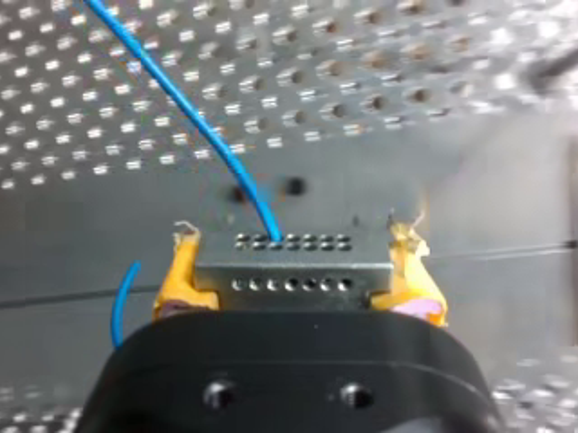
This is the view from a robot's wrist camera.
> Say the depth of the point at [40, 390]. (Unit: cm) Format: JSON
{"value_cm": 32.8}
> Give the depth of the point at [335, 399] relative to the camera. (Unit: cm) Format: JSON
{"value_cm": 7.1}
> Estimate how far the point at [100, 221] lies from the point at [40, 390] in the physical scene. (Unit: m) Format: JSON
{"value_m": 0.114}
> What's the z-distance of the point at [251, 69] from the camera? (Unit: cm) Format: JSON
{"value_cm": 27.8}
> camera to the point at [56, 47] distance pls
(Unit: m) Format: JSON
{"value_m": 0.301}
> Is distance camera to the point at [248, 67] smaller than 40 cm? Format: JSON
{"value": true}
